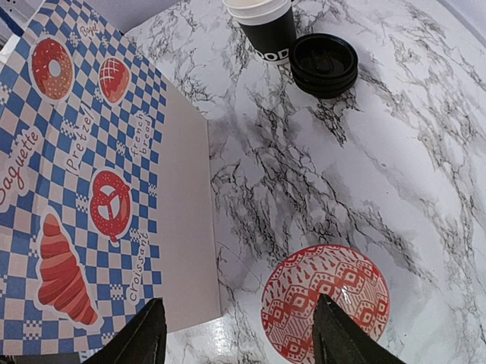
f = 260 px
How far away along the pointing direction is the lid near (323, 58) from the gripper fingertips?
Around 289 millimeters.
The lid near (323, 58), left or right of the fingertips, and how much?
Right 116 millimeters.
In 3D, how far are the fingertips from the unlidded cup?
Around 315 millimeters.
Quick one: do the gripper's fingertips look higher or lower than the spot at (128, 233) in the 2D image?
Lower.
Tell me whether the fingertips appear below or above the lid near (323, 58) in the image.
Below.
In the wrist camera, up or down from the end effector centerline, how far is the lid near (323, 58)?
Up 98 millimeters.
